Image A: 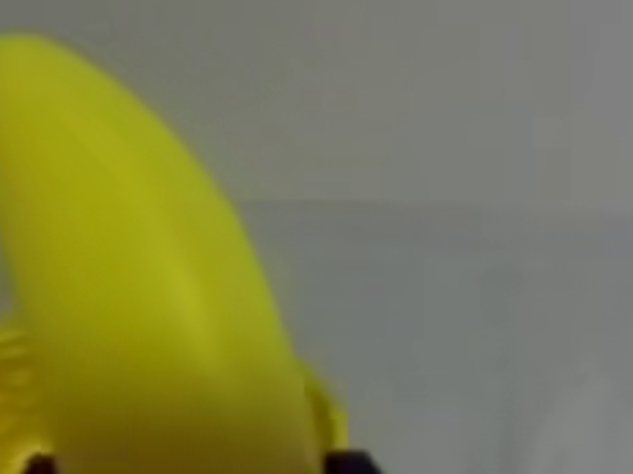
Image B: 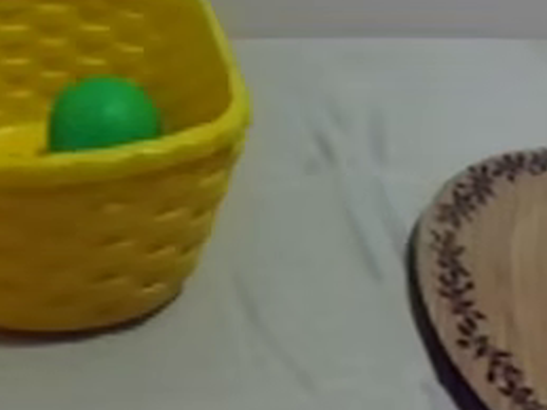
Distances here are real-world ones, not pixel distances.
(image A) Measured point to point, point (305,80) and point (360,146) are 6.4 centimeters apart.
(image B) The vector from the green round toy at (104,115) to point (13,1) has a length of 10.8 centimeters.
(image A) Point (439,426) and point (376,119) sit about 17.4 centimeters from each other.
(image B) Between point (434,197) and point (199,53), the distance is 17.2 centimeters.
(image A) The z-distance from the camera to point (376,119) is 58.3 centimeters.
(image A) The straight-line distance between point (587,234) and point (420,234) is 11.2 centimeters.
